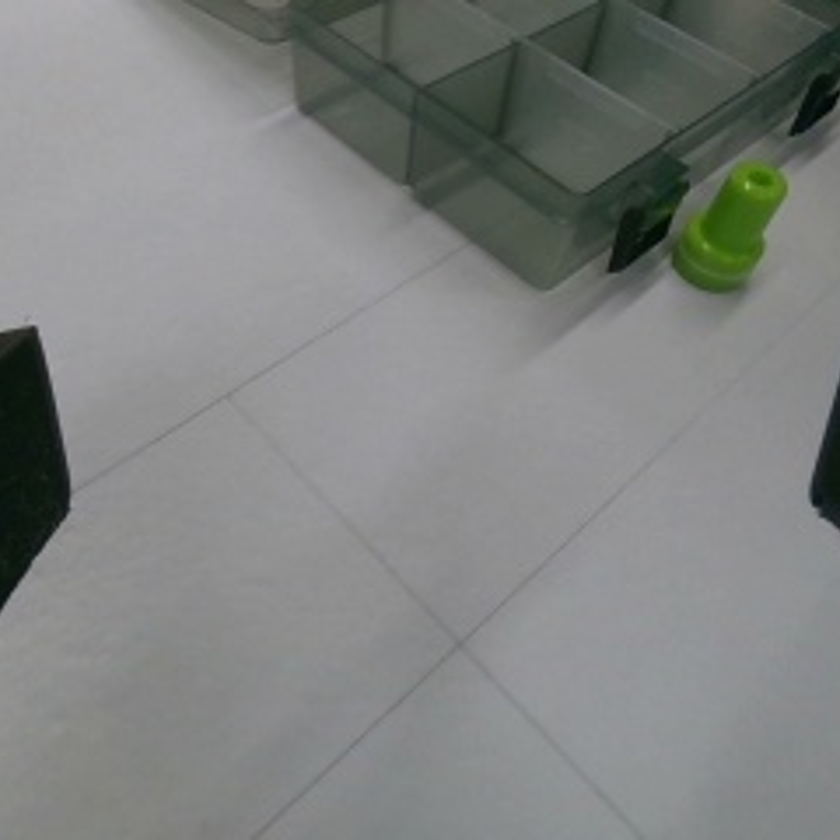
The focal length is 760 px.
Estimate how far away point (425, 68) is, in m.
0.29
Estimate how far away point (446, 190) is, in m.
0.25
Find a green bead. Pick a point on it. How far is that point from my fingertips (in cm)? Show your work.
Where the fingertips would meet: pixel (422, 387), depth: about 10.8 cm
Green bead: pixel (719, 246), depth: about 24.2 cm
Forward = object depth - fingertip depth = 24.2 - 10.8 = 13.4 cm
Right of the fingertips: about 10.1 cm
Down from the fingertips: about -5.1 cm
Distance = sqrt(forward^2 + right^2 + down^2) = sqrt(13.4^2 + 10.1^2 + (-5.1)^2) = 17.5 cm
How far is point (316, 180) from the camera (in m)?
0.27
